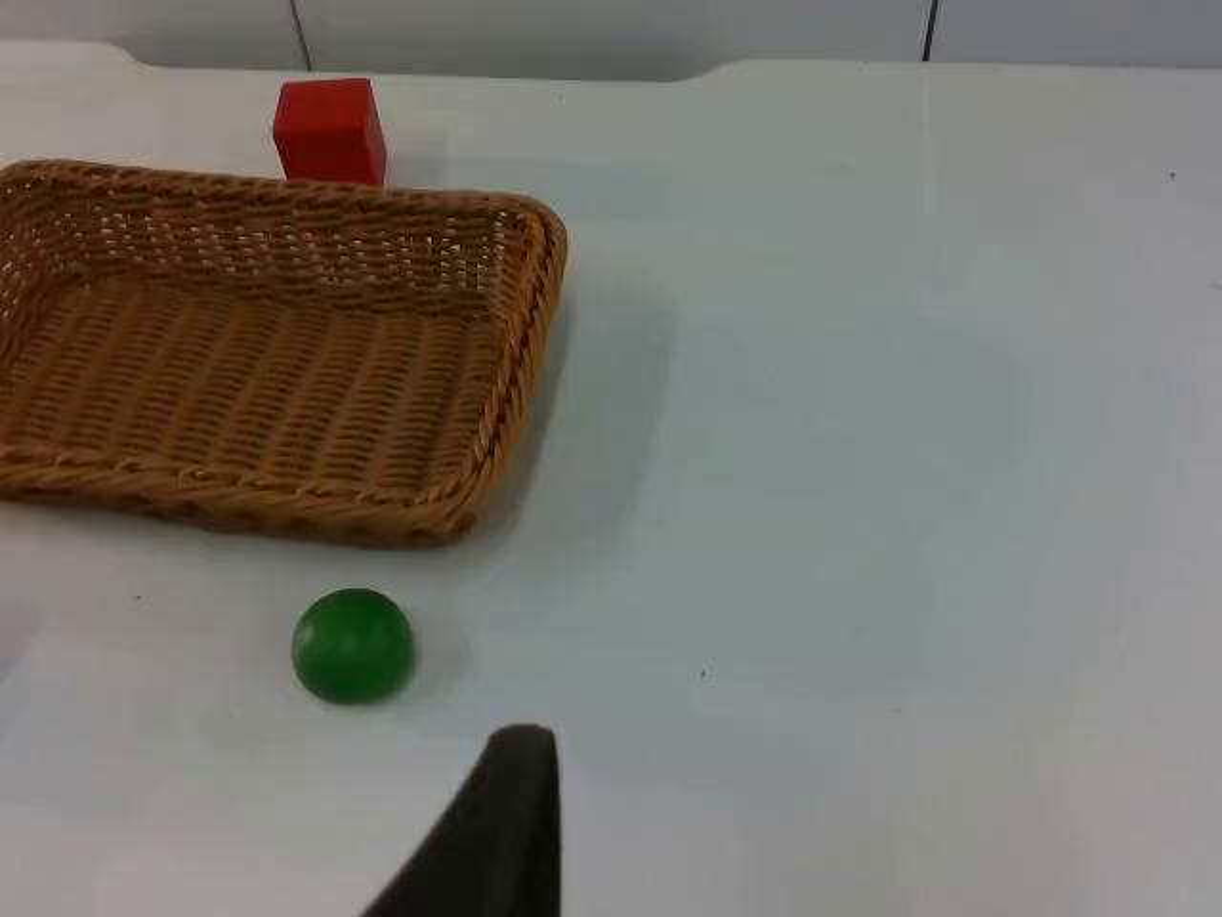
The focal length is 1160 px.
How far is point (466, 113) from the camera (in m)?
0.704
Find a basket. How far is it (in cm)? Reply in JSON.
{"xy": [252, 354], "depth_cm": 55.0}
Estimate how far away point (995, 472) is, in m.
0.504
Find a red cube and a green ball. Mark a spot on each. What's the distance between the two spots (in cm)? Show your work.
Red cube: at (329, 128), depth ≈ 61.3 cm
Green ball: at (354, 640), depth ≈ 42.4 cm
Offset in the image plane ≈ 25.0 cm
Depth offset = 61.3 - 42.4 = 18.9 cm
Distance = √(offset in the image plane² + depth offset²) = √(25.0² + 18.9²) = 31.3 cm
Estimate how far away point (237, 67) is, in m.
0.781
